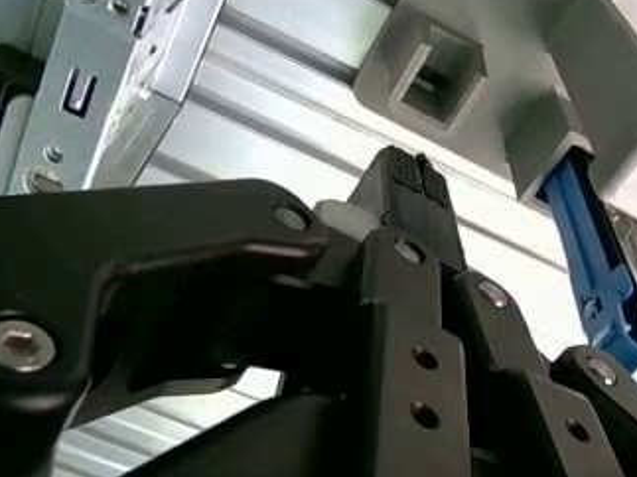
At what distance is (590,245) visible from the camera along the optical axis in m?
0.269

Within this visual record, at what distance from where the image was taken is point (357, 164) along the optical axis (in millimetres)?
372

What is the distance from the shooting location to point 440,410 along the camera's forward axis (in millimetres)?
86

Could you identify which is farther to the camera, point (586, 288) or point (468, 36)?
point (468, 36)

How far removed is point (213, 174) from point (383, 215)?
250 millimetres

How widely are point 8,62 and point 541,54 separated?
0.226m

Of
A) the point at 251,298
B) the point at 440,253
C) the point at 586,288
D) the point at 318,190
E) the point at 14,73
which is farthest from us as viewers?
the point at 318,190

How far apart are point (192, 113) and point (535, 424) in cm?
29.7

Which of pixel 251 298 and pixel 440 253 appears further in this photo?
pixel 440 253

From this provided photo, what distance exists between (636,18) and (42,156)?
247mm

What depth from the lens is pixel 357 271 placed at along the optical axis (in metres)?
0.117

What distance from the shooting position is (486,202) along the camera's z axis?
14.84 inches

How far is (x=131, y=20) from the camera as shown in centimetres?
16.6

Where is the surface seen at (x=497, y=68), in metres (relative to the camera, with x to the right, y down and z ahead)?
(0.078, -0.074, 0.335)

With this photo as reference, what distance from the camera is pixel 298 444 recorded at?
84 mm

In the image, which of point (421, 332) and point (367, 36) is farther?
point (367, 36)

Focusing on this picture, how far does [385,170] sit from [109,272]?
81 mm

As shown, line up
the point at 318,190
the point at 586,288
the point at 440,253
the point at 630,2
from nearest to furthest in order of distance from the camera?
the point at 440,253
the point at 586,288
the point at 630,2
the point at 318,190

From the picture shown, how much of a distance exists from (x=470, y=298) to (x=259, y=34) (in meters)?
0.247

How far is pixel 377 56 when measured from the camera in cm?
33.9

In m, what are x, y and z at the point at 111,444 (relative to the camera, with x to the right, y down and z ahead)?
(-0.129, 0.129, 0.492)

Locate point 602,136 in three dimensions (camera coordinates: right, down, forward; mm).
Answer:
(84, -30, 226)

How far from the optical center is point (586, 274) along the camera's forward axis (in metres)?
0.260
